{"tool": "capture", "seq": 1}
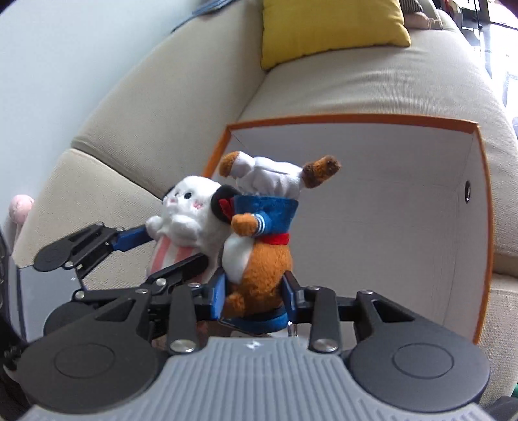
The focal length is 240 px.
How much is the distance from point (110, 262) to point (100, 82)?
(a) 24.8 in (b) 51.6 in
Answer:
a
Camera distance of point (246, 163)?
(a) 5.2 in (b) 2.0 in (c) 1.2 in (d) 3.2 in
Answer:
a
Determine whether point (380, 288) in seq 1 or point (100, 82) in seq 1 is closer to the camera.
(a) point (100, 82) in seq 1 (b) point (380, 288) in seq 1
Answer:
b
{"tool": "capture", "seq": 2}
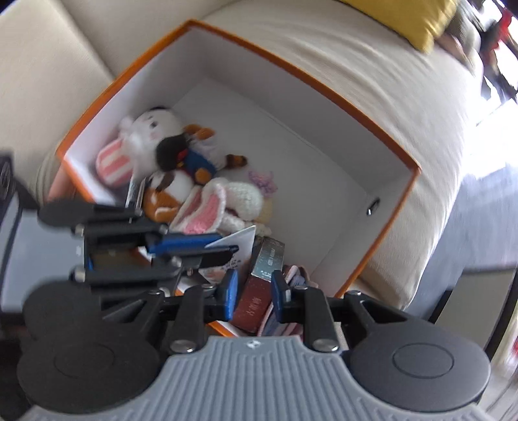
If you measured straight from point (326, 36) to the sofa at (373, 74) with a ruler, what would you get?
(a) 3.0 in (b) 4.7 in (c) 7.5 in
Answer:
b
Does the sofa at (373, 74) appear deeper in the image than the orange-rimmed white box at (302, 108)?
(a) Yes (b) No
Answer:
a
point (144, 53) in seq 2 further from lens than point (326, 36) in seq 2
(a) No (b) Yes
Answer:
a
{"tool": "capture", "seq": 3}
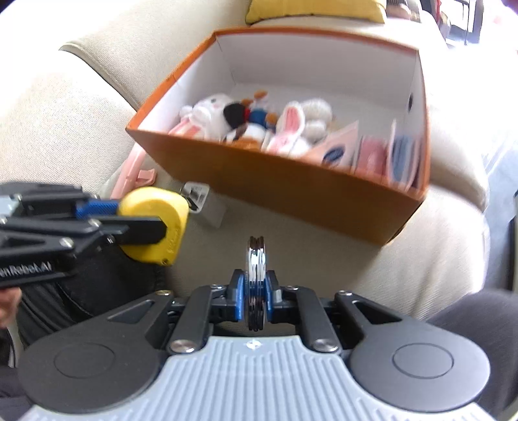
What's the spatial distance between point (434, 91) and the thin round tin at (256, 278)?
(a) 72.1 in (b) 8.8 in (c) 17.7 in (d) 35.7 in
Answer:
c
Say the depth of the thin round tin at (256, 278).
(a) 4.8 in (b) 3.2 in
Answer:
a
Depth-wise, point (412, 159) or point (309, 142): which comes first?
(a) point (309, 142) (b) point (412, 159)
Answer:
b
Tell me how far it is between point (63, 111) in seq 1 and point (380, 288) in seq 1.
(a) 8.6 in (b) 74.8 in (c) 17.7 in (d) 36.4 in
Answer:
d
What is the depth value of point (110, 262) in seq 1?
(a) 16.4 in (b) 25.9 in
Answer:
a
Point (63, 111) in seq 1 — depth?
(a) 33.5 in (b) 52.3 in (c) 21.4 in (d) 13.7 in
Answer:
c
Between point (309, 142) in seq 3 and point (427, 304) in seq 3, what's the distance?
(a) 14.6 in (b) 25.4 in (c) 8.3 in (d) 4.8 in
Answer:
c
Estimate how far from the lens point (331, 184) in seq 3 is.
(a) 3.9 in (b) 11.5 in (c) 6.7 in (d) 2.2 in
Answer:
c
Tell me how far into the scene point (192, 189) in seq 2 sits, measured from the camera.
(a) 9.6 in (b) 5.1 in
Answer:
a
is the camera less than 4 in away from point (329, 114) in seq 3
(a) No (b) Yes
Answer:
a
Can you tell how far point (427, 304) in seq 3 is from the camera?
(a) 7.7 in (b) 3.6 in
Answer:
a
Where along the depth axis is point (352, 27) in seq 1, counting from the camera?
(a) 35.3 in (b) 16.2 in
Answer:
b
